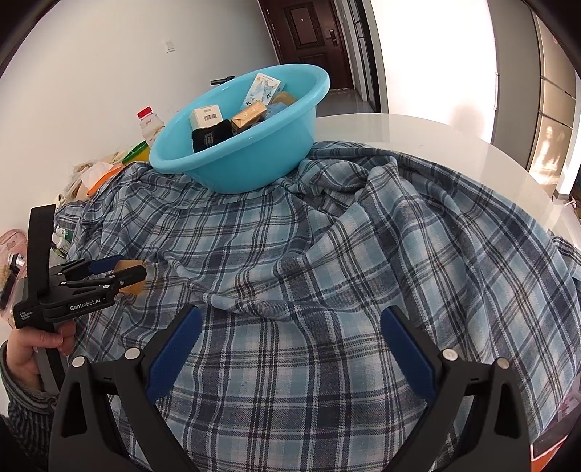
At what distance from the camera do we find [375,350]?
13.6 centimetres

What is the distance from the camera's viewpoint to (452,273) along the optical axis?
160mm

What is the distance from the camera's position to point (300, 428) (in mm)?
123

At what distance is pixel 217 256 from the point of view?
25.6 cm

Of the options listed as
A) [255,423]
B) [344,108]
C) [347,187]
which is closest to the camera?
[255,423]

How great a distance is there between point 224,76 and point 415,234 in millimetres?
2105

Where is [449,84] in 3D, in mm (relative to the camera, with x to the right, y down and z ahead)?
(1116, -1109, 945)

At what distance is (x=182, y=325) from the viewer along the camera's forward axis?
8.8 centimetres

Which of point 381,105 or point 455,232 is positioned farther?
point 381,105

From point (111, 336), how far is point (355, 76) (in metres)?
4.013

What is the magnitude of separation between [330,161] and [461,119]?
1.741 meters

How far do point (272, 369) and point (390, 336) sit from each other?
108 millimetres

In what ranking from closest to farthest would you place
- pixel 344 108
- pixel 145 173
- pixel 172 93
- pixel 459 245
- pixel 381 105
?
pixel 459 245 → pixel 145 173 → pixel 172 93 → pixel 381 105 → pixel 344 108

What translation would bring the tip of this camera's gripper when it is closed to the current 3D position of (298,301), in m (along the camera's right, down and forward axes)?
(0.006, 0.014, 0.059)

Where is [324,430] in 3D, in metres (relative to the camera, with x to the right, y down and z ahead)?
(0.026, 0.136, 0.118)

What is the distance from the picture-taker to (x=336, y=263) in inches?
8.27

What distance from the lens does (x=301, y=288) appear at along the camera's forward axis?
205 mm

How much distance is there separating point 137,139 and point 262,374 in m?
1.154

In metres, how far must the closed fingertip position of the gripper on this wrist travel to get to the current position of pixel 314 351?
0.059

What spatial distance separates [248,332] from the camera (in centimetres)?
18.8

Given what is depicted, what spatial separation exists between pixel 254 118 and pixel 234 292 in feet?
0.790

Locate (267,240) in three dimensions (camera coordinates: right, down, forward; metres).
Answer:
(-0.026, -0.004, 0.256)

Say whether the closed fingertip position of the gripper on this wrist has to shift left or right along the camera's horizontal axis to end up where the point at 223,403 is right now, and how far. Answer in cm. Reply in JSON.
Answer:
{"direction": "left", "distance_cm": 5.6}

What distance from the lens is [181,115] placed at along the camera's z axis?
13.95 inches

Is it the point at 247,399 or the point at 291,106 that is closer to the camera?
the point at 247,399

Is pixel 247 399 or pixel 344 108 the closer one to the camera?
pixel 247 399

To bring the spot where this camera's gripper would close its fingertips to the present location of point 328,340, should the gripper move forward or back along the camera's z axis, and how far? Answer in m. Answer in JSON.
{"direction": "forward", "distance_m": 0.021}
